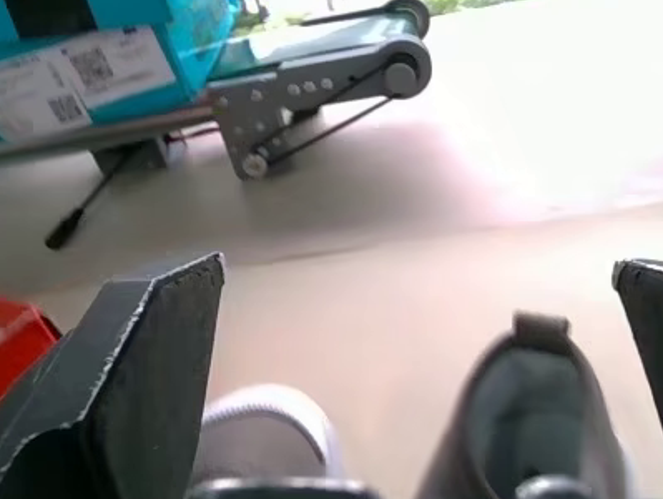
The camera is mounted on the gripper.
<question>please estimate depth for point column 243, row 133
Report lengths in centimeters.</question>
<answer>~40.7 cm</answer>
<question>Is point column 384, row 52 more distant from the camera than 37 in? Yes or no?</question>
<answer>no</answer>
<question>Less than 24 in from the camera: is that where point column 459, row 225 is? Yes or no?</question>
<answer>yes</answer>
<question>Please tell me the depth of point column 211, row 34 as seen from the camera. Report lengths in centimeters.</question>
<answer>~43.8 cm</answer>
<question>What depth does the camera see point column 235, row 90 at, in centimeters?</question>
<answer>~39.2 cm</answer>
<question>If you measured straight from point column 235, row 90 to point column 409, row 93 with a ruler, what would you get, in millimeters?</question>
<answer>~104 mm</answer>
